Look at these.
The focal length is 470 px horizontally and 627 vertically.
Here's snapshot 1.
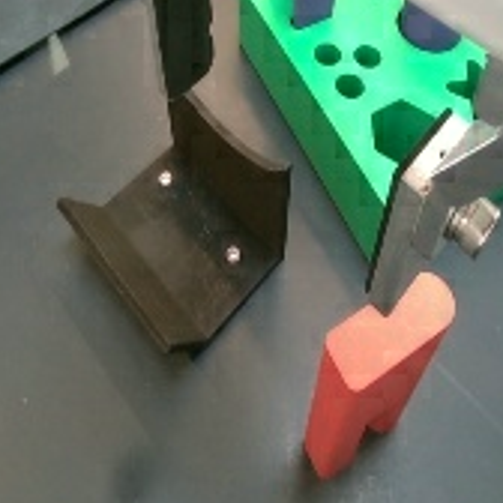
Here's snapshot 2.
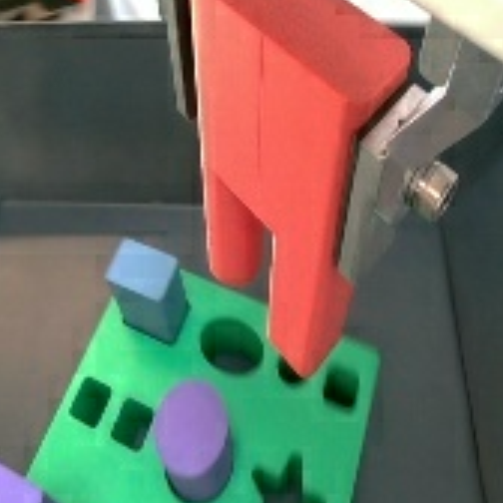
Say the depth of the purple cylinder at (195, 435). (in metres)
0.305 m

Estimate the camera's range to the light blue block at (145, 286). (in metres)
0.358 m

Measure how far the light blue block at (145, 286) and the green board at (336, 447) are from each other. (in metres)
0.171 m

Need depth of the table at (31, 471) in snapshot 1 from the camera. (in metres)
0.278 m

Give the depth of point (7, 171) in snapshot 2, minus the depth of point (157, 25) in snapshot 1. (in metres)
0.365 m

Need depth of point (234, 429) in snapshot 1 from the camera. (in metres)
0.290 m

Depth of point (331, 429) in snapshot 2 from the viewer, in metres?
0.354 m

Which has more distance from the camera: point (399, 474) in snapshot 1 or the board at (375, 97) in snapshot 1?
The board at (375, 97) in snapshot 1

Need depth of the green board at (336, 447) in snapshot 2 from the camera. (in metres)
0.347 m

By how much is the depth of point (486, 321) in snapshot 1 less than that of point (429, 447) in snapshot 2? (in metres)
0.071 m

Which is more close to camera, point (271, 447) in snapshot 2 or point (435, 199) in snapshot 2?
Point (435, 199) in snapshot 2

